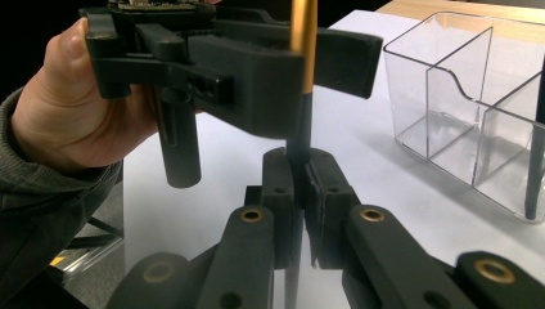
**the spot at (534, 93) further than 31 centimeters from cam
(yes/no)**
no

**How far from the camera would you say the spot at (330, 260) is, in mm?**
78 millimeters

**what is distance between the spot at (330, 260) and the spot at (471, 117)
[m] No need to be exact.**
0.15 meters

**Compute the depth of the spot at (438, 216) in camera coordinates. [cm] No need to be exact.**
21 centimeters

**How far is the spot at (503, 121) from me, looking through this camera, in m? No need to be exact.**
0.16 meters

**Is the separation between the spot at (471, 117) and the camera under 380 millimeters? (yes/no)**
yes

